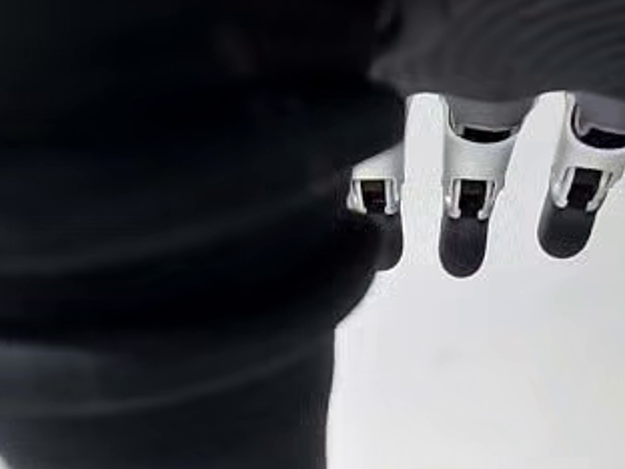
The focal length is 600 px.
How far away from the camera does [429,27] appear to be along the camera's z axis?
2.91 inches

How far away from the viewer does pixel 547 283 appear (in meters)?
0.58

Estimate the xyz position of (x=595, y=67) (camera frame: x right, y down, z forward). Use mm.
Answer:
(39, -23, 82)

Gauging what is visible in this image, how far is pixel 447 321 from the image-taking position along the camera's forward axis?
596 mm

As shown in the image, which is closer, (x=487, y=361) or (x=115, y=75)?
(x=115, y=75)

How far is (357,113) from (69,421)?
44 millimetres

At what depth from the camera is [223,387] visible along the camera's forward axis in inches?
2.54

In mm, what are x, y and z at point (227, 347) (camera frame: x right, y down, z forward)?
(-9, 12, 63)

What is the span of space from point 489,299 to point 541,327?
59 mm

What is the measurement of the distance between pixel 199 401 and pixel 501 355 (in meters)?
0.57

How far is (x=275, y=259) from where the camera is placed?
0.218 feet

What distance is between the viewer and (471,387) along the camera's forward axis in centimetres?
59.3

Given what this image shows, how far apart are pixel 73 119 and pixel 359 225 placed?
32 mm

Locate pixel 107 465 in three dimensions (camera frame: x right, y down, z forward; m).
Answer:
(-0.023, 0.026, 0.067)

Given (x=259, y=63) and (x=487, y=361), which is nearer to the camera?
(x=259, y=63)

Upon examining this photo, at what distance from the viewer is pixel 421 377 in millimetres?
603

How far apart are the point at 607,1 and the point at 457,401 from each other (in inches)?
22.52

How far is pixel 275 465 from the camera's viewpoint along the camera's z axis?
0.236 feet

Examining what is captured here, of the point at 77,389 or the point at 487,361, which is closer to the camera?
the point at 77,389

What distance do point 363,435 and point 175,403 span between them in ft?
1.94

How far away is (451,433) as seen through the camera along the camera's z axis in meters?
0.60
